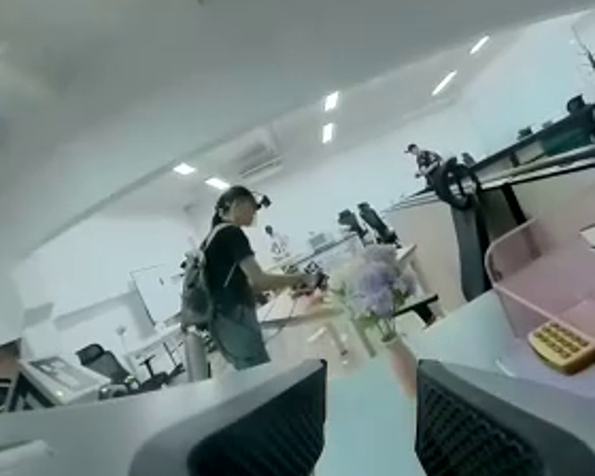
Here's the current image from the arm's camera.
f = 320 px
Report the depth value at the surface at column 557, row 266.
0.282 m
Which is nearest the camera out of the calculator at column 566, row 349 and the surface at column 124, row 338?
the calculator at column 566, row 349
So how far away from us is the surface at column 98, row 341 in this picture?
3.718 m
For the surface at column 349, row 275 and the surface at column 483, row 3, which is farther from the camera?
the surface at column 483, row 3
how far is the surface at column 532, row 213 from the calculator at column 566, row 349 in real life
0.754 m
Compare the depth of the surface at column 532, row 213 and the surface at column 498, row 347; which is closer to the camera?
the surface at column 498, row 347
